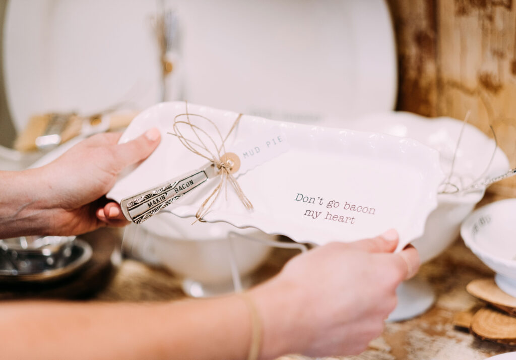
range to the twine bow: 53.0 centimetres
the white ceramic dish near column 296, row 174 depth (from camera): 50.0 centimetres
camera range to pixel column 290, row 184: 49.7 centimetres
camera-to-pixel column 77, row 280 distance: 68.9 centimetres
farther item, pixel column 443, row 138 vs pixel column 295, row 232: pixel column 443, row 138
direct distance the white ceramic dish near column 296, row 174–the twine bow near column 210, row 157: 8.3 centimetres
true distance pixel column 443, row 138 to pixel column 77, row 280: 45.5 centimetres
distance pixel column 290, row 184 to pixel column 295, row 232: 5.6 centimetres
